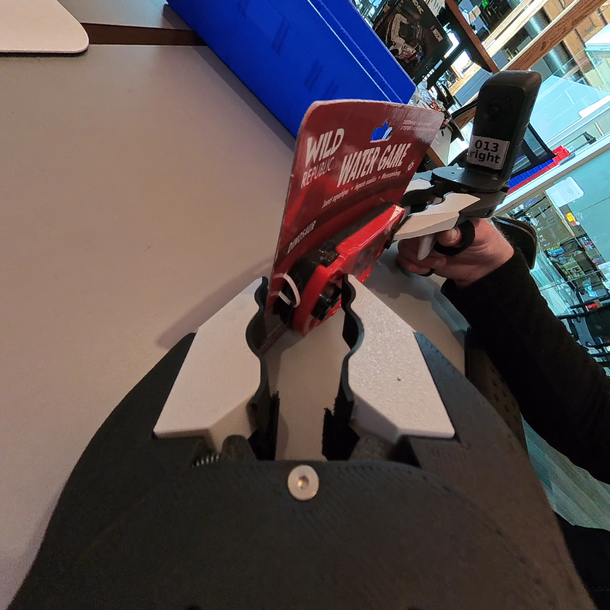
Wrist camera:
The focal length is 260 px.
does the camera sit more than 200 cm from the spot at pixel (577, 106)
yep
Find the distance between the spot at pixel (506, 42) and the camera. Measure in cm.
437.5 cm
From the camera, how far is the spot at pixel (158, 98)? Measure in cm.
22.1 cm
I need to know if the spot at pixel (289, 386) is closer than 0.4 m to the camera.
yep
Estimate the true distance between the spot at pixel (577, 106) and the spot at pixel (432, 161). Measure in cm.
461.2 cm
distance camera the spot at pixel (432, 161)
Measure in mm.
1337 mm
